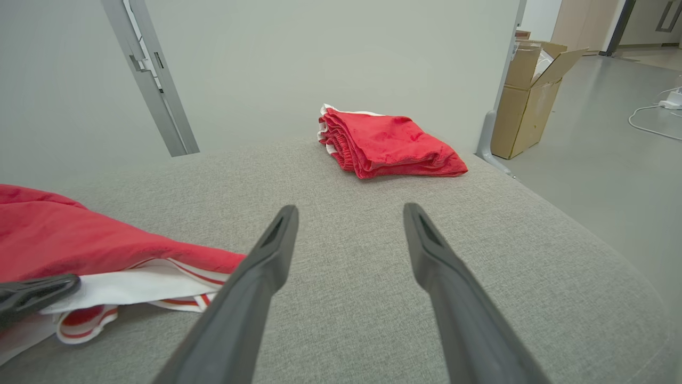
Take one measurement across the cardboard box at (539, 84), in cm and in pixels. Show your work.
Physical span: about 43.9 cm
Edge pixels: (518, 153), (552, 44)
Span in pixels = sqrt((552 - 518)^2 + (153 - 44)^2) = 114 px
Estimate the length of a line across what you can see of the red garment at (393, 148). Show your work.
Physical span: about 21.6 cm
Edge pixels: (318, 137), (461, 159)
Span in pixels = sqrt((461 - 318)^2 + (159 - 137)^2) = 145 px
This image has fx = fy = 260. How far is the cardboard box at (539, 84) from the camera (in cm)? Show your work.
Depth = focal length * physical span / span in pixels = 260 * 43.9 / 114 = 100.1 cm
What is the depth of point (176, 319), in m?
0.19
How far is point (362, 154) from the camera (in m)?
0.32
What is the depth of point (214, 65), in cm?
62.3
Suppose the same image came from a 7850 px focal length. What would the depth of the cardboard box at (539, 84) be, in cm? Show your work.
Depth = focal length * physical span / span in pixels = 7850 * 43.9 / 114 = 3022.9 cm
